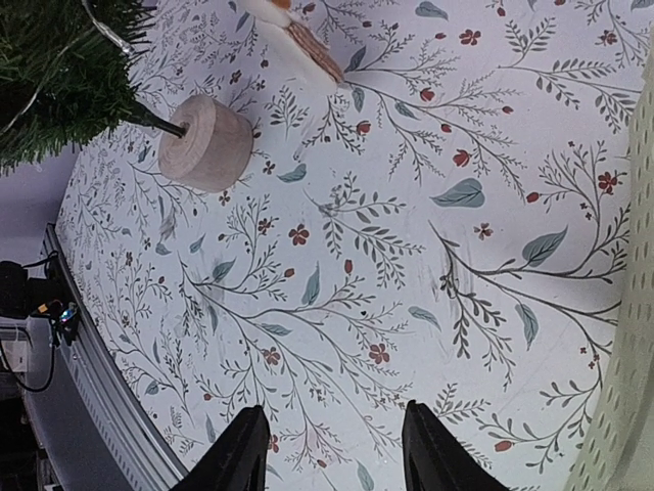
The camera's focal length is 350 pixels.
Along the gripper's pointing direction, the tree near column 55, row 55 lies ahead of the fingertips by 8.6 centimetres.
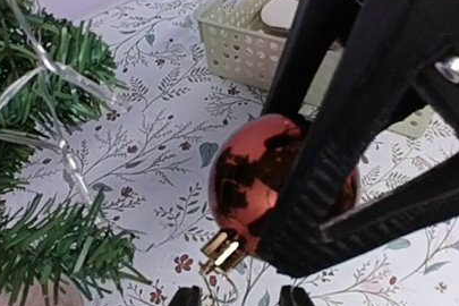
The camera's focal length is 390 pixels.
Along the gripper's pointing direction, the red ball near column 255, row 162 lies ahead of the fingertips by 2.8 centimetres.
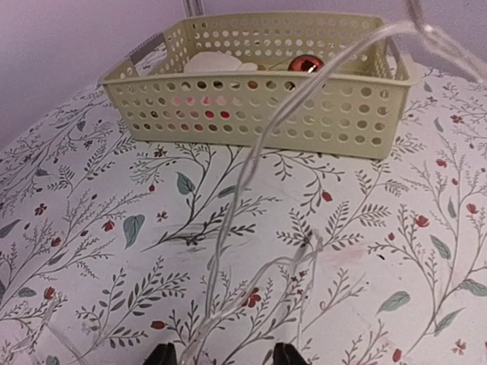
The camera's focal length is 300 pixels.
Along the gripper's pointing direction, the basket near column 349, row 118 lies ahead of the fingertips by 16.8 centimetres.
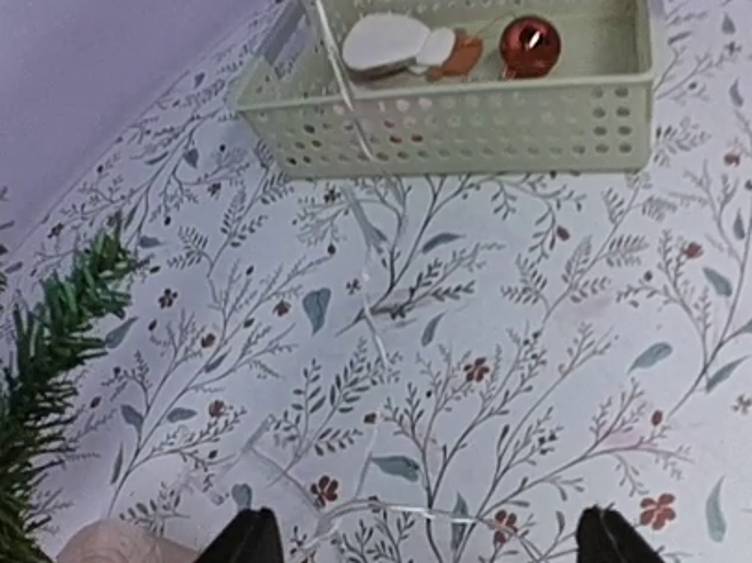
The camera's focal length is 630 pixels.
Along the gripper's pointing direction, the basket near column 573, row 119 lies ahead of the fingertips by 29.4 centimetres.
